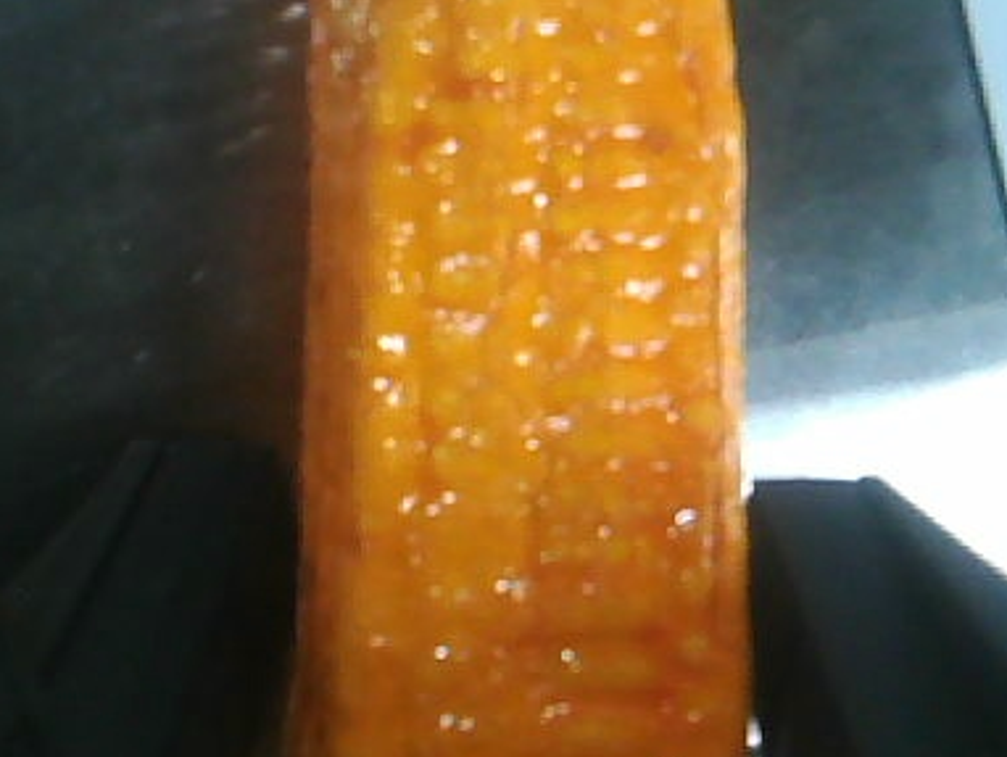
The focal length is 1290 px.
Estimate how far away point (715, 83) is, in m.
0.104
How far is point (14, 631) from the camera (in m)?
0.088
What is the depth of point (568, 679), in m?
0.094
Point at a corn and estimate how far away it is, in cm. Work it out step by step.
Position in the image: (523, 695)
Edge pixels: (309, 304), (738, 319)
Apparent size = sqrt((738 - 309)^2 + (319 - 304)^2) = 429 px
Physical size: about 3.4 cm
Distance from the camera = focal length * physical size / apparent size = 1290 * 3.4 / 429 = 10.2 cm
